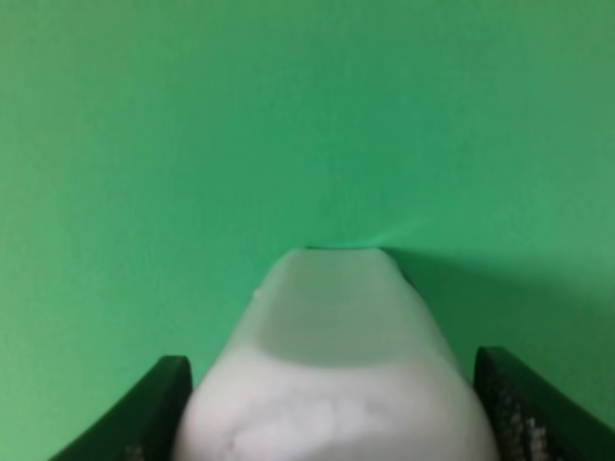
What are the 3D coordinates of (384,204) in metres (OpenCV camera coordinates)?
(0.027, -0.010, 0.194)

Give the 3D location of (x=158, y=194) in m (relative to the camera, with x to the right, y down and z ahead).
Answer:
(-0.050, -0.014, 0.199)

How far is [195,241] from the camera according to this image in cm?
20.0

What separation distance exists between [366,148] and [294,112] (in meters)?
0.027

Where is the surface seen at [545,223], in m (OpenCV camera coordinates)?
(0.079, -0.004, 0.192)

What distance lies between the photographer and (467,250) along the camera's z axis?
19.5cm

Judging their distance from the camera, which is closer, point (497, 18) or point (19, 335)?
point (497, 18)

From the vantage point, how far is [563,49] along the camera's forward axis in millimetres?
185

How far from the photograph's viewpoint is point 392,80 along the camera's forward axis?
189 mm

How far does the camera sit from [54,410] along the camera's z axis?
212 millimetres

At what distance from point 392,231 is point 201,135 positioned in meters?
0.072

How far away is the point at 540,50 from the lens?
0.185 metres

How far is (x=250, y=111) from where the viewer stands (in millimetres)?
193

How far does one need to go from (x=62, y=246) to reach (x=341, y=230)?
0.319 ft

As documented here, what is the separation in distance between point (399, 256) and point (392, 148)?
37 millimetres

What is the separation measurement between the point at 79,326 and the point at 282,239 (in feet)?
0.260

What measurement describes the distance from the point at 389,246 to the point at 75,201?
10.9cm

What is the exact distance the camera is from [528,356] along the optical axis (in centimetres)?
19.8

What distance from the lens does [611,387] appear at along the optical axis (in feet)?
0.647
